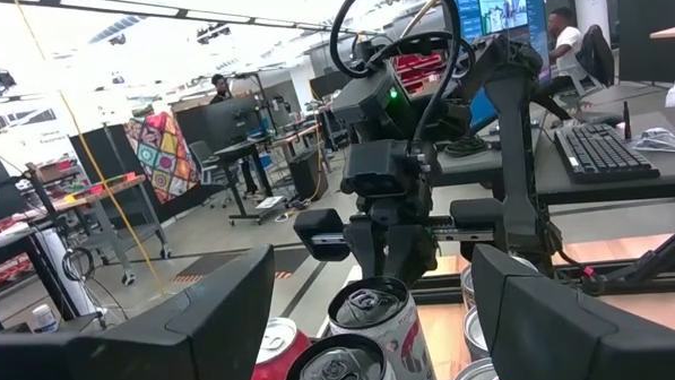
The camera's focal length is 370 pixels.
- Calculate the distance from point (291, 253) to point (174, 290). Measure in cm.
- 107.1 cm
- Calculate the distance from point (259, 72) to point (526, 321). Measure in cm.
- 559.4 cm
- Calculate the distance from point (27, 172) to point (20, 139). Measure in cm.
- 197.8 cm
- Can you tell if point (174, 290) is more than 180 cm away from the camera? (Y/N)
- Y
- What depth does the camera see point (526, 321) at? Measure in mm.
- 75 mm
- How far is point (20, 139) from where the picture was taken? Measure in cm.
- 403.8 cm
